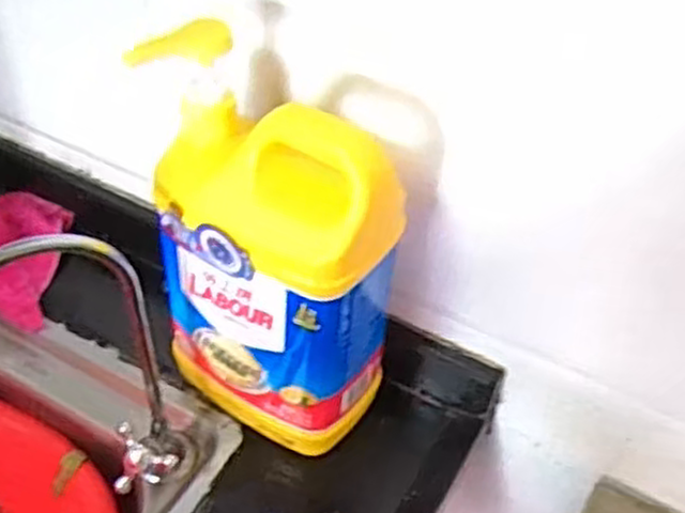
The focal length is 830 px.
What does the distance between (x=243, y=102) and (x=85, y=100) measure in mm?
196

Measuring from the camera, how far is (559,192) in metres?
0.531

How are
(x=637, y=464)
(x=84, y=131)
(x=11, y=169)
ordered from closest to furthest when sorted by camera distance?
(x=637, y=464) < (x=84, y=131) < (x=11, y=169)

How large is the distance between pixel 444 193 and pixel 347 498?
26.4 centimetres

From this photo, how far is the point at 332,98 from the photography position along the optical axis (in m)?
0.526

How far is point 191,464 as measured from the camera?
610 millimetres

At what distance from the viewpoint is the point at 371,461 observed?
26.69 inches

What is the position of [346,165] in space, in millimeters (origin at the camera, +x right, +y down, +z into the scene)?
(2, -49, 449)

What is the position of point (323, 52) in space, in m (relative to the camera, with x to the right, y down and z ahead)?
(-0.012, -0.124, 0.515)

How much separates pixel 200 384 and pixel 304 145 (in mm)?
228

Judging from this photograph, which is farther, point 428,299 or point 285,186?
point 428,299

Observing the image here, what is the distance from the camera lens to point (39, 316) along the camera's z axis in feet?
2.215

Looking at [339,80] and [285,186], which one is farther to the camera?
[339,80]

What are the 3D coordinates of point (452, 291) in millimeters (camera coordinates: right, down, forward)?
(76, 24, 584)

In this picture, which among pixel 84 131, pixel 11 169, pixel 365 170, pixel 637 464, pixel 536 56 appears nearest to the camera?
pixel 365 170

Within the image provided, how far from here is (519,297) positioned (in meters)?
0.567

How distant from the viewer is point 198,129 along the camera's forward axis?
50.0cm

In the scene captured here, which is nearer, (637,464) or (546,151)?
(546,151)

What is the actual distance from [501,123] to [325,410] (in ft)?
0.710

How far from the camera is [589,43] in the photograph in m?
0.515

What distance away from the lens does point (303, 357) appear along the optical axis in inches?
20.37

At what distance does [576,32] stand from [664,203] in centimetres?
11.8

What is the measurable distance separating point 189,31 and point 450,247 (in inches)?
8.74
